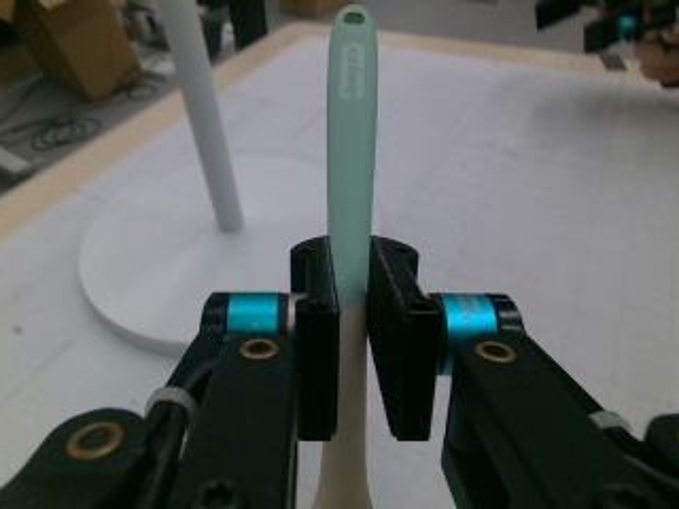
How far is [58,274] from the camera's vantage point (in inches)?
11.86

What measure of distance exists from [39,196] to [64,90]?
2087 mm

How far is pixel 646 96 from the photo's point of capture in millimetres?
469

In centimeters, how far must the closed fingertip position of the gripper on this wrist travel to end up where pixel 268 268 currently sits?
18.1

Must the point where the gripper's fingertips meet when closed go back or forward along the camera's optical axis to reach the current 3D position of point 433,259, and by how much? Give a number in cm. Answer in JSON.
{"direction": "forward", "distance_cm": 19.4}

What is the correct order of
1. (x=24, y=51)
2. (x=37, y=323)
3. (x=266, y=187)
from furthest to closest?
(x=24, y=51) → (x=266, y=187) → (x=37, y=323)

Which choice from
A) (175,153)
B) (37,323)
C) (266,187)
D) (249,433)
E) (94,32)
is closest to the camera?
(249,433)

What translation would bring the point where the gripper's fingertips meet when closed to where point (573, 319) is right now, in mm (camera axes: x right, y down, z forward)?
(132, 29, 158)

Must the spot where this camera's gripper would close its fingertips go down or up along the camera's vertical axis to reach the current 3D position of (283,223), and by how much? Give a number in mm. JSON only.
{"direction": "up", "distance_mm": 29}

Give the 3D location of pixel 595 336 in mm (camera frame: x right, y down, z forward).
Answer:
(140, 45, 263)

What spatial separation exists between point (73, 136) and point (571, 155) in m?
1.86

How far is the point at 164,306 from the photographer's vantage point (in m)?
0.27

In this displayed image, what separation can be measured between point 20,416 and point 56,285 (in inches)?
3.76

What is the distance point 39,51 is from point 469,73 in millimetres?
2125

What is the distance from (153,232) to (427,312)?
0.28 meters

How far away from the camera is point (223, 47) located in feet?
7.58

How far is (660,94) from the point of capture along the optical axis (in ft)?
1.55

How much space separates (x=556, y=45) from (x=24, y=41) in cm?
248.3

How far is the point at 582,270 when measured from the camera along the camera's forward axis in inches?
11.81

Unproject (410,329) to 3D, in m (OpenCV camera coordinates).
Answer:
(0.011, 0.012, 0.075)

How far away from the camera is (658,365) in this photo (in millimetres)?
250

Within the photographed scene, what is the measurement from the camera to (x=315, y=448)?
217mm

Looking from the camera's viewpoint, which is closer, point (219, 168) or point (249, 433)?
point (249, 433)

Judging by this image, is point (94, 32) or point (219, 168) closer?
point (219, 168)

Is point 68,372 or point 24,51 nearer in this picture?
point 68,372

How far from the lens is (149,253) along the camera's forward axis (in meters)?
0.30

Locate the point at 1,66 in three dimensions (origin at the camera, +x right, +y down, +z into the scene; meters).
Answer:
(-1.621, -0.901, 2.075)
